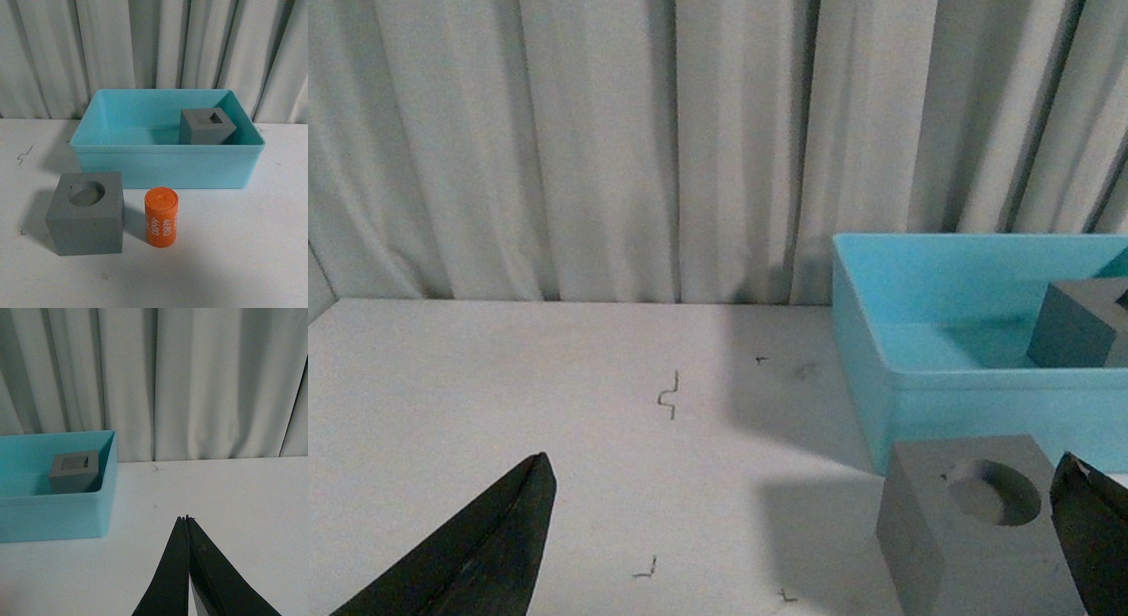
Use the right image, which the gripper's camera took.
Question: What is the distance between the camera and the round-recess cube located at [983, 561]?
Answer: 0.29 metres

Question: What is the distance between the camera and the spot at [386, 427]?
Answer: 0.51 metres

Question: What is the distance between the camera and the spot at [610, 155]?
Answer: 0.58 metres

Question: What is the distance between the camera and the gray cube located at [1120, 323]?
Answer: 0.48 metres

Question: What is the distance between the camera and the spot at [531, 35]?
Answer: 0.53 metres

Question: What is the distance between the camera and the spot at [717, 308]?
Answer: 0.68 metres

